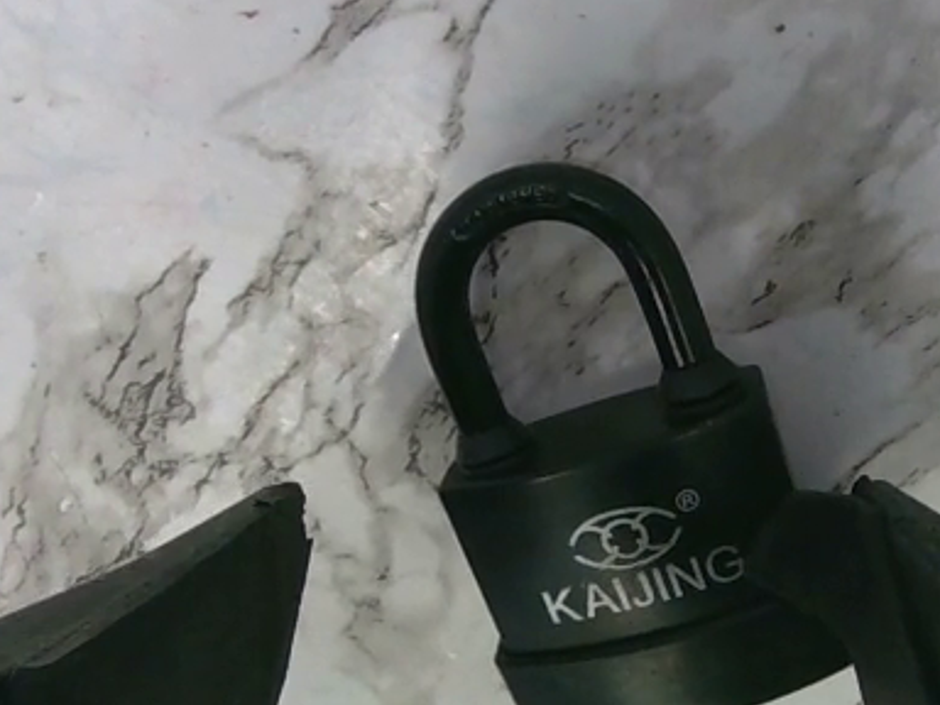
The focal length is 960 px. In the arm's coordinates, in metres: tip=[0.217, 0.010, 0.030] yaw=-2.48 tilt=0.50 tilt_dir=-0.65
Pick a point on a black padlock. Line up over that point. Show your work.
Black padlock: pixel (608, 517)
Spot straight below the gripper: (574, 509)
Gap right in the picture ≈ 0.006 m
Gap up in the picture ≈ 0.003 m
Picture right, in the arm's axes = (cos(yaw), sin(yaw)) = (cos(-2.48), sin(-2.48)) = (-0.789, -0.614)
Picture up, in the arm's axes = (-sin(yaw), cos(yaw)) = (0.614, -0.789)
Move = gap right * picture right + gap up * picture up = 0.006 * (-0.789, -0.614) + 0.003 * (0.614, -0.789) = (-0.003, -0.006) m
Target = tip + move = (0.217, 0.010) + (-0.003, -0.006) = (0.214, 0.004) m
Length of the move = sqrt((-0.003)^2 + (-0.006)^2) = 0.007 m
Lined up already (within 0.02 m)? 0.007 < 0.02, so yes
